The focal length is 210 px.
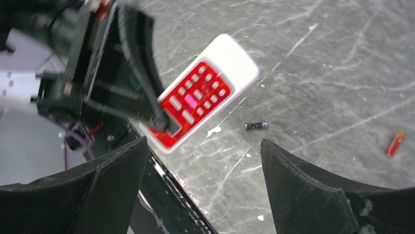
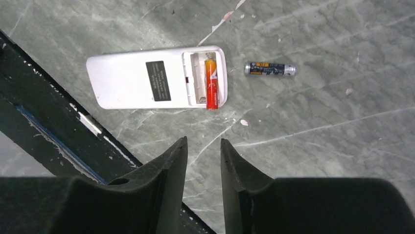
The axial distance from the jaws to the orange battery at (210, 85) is 2 inches.
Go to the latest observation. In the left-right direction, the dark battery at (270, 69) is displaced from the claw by 2 inches to the right.
